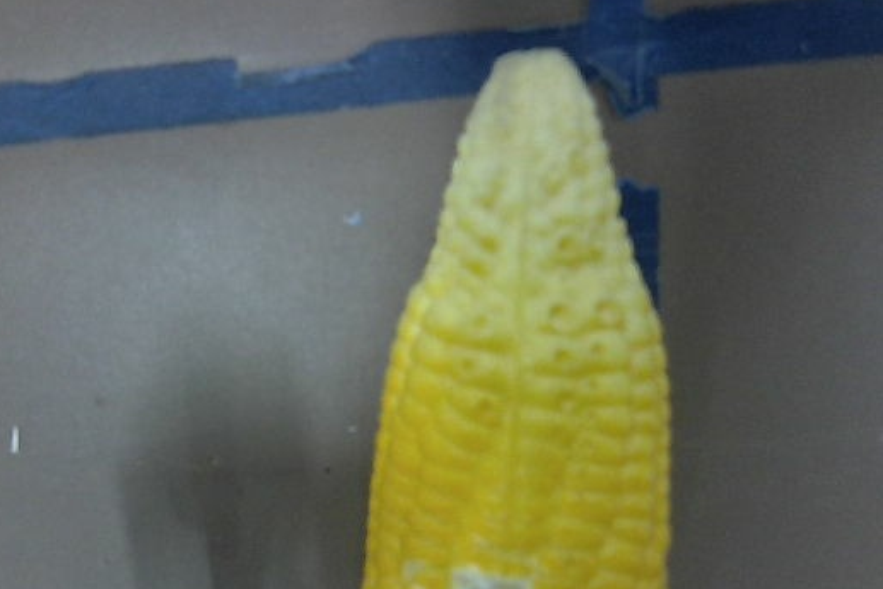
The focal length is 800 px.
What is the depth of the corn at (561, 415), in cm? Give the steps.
Physical size ≈ 4.0 cm
Endpoints: (382, 407), (669, 421)
Size in pixels = √((669 − 382)² + (421 − 407)²) = 287 px
Depth = focal length × physical size ÷ size in pixels = 800 × 4.0 ÷ 287 = 11.1 cm
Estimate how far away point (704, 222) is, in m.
0.13
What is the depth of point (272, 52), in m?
0.12
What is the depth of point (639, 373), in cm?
10.8
